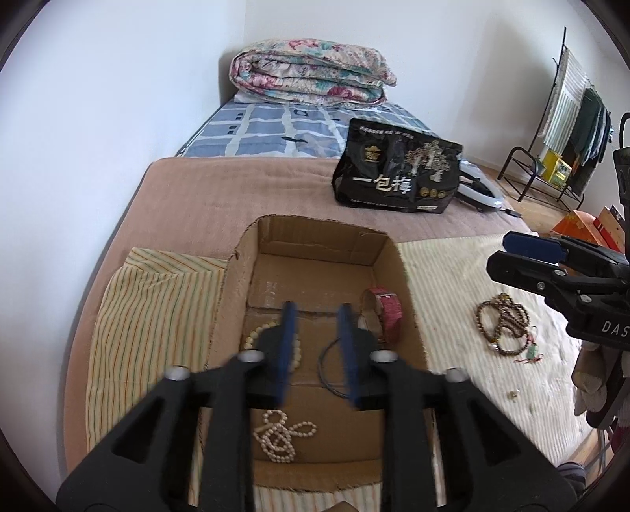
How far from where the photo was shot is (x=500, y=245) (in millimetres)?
404

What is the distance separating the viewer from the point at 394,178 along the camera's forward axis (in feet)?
1.27

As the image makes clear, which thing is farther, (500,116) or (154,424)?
(500,116)

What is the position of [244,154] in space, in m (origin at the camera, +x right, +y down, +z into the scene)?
(-0.169, -0.222, 0.528)

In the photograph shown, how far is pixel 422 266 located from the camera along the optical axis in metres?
0.34

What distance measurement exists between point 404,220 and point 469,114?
1.77 m

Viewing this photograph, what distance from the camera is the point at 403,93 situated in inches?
52.46

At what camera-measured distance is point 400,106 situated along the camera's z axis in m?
1.33

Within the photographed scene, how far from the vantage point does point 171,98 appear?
0.44 metres

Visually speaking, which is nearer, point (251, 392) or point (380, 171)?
point (251, 392)

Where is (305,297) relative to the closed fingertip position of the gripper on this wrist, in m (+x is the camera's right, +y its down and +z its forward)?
(-0.011, 0.021, 0.141)

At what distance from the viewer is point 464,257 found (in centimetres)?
36.3

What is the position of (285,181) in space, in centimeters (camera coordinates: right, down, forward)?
(-5.7, -12.6, 44.4)

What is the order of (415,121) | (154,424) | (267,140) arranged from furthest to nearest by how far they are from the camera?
(415,121) → (267,140) → (154,424)

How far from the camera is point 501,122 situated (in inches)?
56.17

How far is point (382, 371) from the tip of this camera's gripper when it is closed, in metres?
0.07

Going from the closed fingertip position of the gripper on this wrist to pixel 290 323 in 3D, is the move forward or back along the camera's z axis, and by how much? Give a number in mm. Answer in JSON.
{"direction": "back", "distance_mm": 28}

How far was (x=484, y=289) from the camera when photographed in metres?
0.32

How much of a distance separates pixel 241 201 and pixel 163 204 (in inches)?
5.62

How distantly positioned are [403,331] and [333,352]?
0.07m

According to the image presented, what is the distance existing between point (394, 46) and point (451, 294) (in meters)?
1.58

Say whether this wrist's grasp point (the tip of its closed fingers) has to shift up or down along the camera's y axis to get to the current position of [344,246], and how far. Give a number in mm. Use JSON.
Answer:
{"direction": "up", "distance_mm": 37}

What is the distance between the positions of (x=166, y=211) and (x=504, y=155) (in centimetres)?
257.4

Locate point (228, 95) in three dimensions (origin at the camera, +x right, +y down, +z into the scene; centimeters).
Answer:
(-43.2, -75.4, 97.0)

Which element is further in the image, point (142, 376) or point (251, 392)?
point (142, 376)

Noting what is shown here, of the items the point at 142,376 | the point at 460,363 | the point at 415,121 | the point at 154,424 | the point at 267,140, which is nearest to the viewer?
the point at 154,424

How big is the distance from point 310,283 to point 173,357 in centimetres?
17.8
